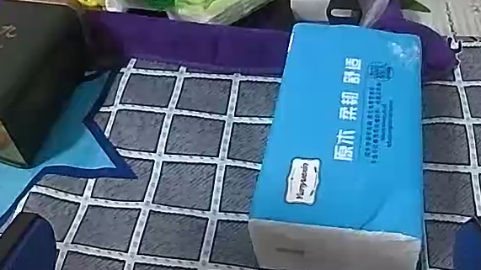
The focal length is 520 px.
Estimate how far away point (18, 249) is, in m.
0.092
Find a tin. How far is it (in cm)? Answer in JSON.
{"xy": [9, 76], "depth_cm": 32.2}
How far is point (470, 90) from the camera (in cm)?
36.9
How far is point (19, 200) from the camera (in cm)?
32.1
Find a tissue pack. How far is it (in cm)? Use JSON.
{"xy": [346, 144], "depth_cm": 27.3}
